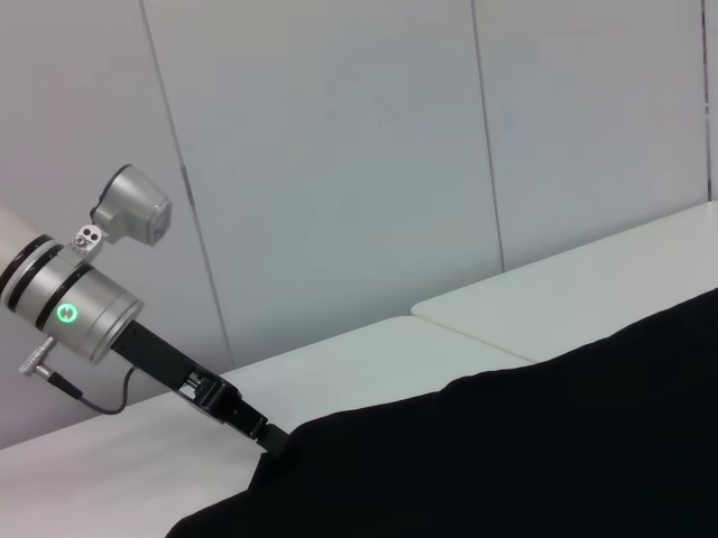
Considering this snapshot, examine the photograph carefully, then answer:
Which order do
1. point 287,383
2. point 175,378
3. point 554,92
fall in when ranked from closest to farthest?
point 175,378
point 287,383
point 554,92

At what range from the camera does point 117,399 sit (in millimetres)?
766

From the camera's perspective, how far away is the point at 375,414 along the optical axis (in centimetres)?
58.4

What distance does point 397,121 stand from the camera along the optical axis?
86.4cm

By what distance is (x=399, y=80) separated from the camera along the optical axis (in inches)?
33.61

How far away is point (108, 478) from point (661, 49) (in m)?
0.931

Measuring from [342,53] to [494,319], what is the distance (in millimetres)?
363

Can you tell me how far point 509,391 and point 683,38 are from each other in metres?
0.726

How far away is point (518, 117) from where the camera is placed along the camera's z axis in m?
0.938

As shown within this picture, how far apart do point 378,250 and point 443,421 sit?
1.250ft

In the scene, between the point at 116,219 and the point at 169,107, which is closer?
the point at 116,219

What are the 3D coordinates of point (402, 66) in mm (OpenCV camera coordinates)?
(46, -257, 851)

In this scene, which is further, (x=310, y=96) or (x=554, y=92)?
(x=554, y=92)

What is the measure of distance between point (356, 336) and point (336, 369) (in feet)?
0.304

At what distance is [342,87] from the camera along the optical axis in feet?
2.707

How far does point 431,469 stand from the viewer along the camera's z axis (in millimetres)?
481

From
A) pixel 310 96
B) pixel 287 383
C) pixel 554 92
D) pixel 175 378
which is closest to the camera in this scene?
pixel 175 378

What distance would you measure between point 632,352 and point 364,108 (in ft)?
1.420

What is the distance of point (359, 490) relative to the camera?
0.473 metres

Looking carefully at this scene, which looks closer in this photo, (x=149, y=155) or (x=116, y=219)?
(x=116, y=219)

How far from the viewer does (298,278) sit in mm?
856

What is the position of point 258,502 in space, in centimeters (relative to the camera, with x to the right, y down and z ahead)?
(-7.5, 16.2, 48.1)

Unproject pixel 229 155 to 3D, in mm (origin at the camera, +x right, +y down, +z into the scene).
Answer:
(-157, -136, 787)
